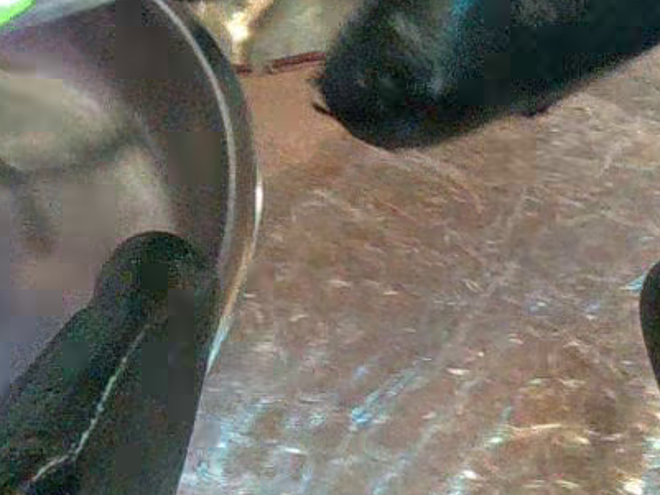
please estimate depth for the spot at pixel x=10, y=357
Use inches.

5.7 inches.

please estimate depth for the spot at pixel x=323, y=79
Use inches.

3.0 inches.

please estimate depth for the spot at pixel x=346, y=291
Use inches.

5.7 inches.

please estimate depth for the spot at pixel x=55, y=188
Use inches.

6.4 inches.

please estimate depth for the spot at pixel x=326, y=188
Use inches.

6.5 inches.

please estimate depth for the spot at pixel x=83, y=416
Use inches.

2.5 inches.

